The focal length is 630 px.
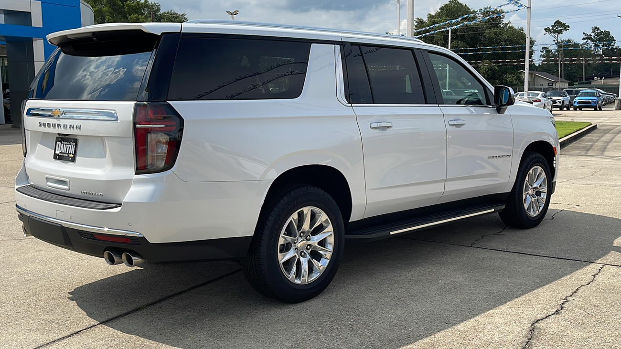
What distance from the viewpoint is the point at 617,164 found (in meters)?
12.3

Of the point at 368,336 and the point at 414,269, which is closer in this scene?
the point at 368,336

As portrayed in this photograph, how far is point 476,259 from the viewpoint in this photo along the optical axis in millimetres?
5521

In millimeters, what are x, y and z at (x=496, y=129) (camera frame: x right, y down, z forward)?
(1813, -439, 6038)

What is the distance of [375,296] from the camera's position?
4.58m

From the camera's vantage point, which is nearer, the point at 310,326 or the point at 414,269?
the point at 310,326

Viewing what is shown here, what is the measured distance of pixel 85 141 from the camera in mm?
4074

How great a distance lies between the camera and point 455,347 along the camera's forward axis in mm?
3652

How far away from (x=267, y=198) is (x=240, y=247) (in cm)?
39

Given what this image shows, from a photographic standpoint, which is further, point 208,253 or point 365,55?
point 365,55

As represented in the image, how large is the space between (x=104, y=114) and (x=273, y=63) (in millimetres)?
1187

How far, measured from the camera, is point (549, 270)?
5152mm

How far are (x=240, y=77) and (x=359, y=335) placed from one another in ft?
6.02

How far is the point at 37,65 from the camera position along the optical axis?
22.6 m

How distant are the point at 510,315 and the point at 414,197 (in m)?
1.42

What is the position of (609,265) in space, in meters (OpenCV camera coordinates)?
(2.56, 0.78, 5.26)

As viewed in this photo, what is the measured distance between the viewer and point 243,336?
12.8ft

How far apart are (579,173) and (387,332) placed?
8.58m

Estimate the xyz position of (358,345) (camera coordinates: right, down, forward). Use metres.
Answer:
(0.29, 1.02, 3.71)

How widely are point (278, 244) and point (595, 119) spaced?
3081 centimetres

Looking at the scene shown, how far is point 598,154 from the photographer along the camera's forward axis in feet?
46.9
